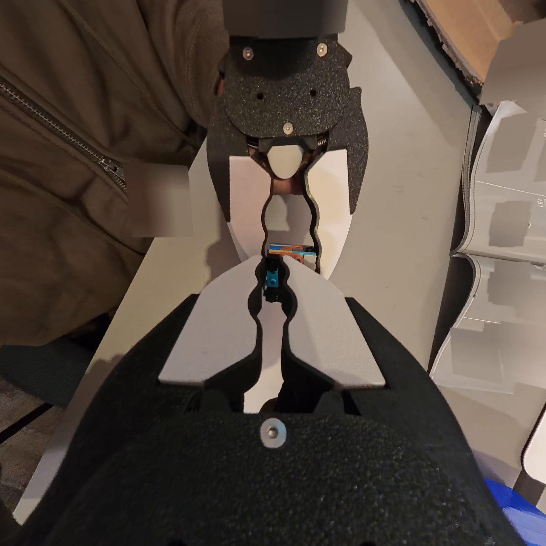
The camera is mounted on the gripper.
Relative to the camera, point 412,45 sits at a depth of 27 centimeters.
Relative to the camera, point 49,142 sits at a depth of 19 centimeters.
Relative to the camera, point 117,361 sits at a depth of 26 centimeters.
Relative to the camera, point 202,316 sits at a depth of 8 centimeters.
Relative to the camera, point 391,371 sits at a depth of 7 centimeters.
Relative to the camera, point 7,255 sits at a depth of 19 centimeters.
